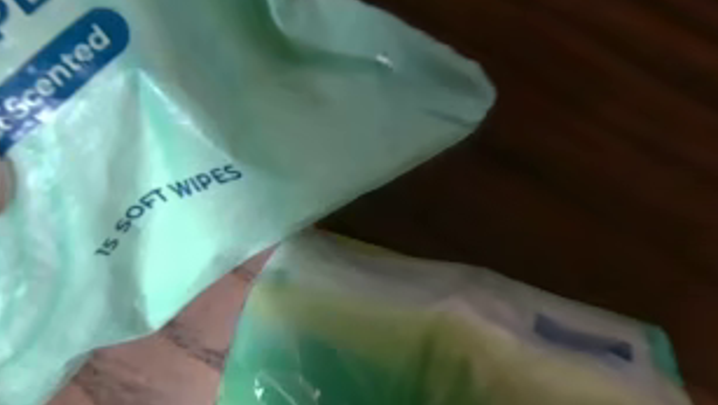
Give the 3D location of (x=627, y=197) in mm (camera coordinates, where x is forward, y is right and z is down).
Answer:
(98, 35, 0)

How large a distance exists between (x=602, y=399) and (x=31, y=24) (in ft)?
0.221

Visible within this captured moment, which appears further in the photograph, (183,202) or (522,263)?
(522,263)

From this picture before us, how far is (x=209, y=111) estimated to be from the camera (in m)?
0.074

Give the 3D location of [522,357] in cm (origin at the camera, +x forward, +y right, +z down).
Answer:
(8.0, 1.8, 1.7)

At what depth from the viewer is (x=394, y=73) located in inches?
3.50

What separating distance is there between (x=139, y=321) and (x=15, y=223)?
0.078 ft

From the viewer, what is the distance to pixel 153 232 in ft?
0.271

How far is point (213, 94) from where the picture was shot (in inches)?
2.96

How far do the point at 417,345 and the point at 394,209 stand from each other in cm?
2.8

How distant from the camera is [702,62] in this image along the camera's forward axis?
0.095 meters

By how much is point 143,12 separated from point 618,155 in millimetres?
60

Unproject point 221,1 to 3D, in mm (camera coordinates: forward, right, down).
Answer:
(78, -14, -20)

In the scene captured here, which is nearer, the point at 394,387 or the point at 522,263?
the point at 394,387

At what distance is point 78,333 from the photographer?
0.089 metres

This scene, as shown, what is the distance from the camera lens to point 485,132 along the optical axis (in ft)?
0.330

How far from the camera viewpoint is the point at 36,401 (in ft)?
0.325

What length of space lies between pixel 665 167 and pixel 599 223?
11mm

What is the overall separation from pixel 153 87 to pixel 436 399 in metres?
0.043

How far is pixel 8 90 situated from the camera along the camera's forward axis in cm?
7.1
